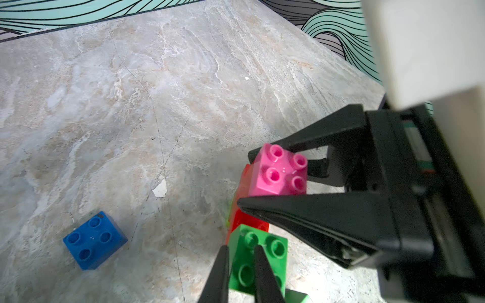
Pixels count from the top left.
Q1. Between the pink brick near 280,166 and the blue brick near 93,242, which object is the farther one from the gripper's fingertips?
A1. the blue brick

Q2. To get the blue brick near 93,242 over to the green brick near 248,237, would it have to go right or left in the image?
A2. right

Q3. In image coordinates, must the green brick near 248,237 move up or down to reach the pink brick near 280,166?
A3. up

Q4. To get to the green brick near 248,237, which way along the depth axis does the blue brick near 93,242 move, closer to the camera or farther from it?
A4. closer

